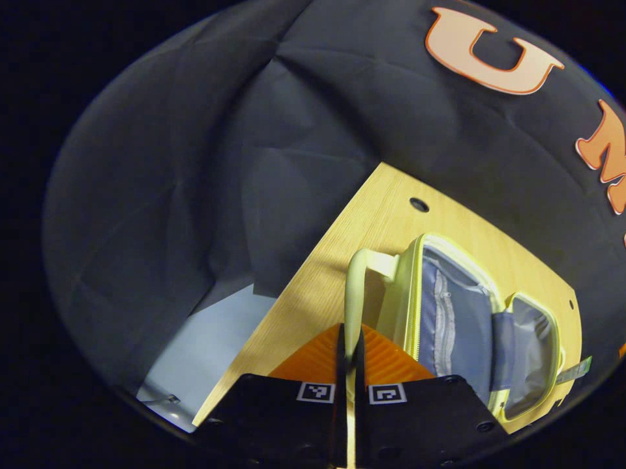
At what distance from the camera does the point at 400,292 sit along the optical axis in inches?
7.29

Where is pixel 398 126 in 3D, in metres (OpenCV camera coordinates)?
(0.202, -0.318, 0.432)

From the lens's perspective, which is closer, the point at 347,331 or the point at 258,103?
the point at 347,331

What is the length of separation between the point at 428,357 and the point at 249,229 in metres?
0.70

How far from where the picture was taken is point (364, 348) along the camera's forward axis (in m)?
0.11

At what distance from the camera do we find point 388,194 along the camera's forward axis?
17.20 inches

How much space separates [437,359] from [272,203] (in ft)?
2.04

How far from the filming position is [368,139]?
50.2 centimetres

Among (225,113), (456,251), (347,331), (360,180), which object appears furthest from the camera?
(360,180)

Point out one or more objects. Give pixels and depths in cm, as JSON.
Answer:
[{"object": "open suitcase", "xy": [457, 320], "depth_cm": 19.8}, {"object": "wooden table", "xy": [327, 274], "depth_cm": 26.0}]

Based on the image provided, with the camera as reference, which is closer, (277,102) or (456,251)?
(456,251)

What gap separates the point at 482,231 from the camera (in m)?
0.43

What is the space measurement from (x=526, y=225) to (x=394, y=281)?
59.9cm

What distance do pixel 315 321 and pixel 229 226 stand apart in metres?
0.58

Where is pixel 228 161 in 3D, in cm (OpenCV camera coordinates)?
(-24.6, -22.8, 52.4)

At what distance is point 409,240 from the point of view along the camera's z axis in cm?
34.1

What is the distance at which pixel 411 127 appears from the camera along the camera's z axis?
16.45 inches

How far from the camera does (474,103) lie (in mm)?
281
